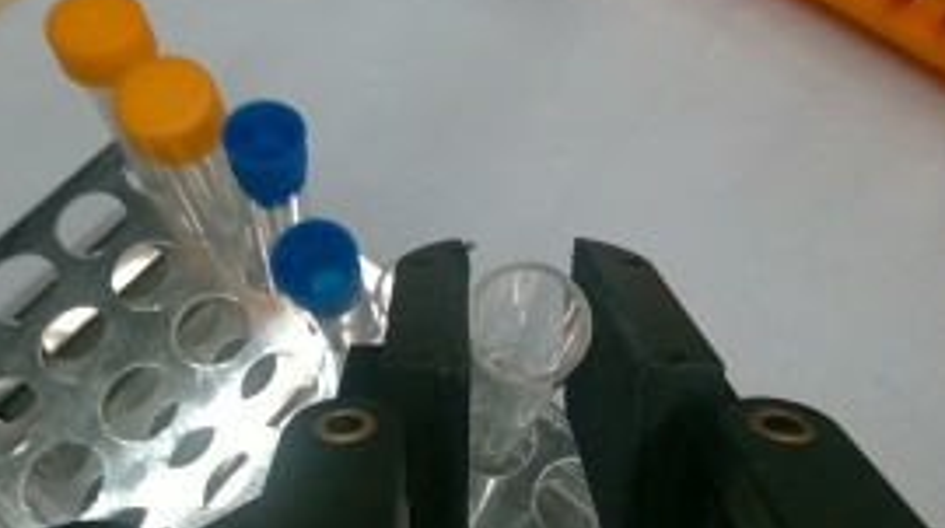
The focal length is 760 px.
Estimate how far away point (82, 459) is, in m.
0.18
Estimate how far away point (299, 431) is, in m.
0.07
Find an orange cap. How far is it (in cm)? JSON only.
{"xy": [99, 36], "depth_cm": 16.1}
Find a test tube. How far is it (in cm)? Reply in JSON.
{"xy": [316, 253], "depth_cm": 14.2}
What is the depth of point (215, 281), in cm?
19.4
